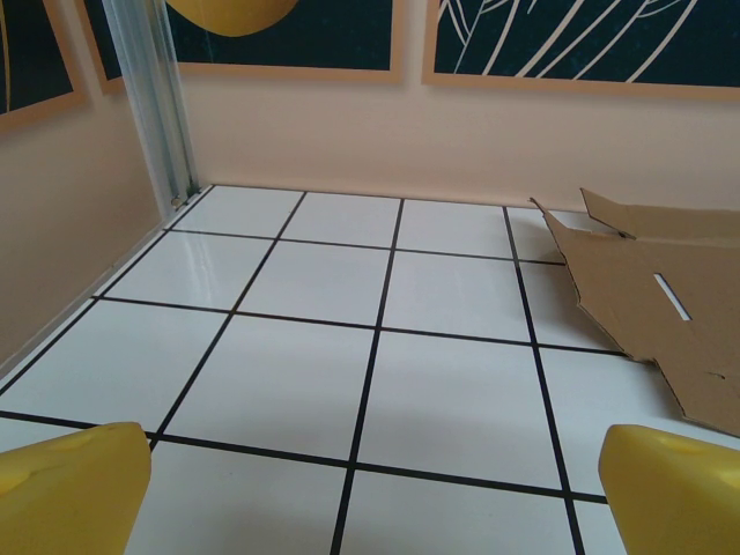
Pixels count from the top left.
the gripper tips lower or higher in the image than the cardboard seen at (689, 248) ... Lower.
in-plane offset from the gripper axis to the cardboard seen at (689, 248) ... Right by 27.2cm, down by 7.5cm.
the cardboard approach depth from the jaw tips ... 29.2cm.
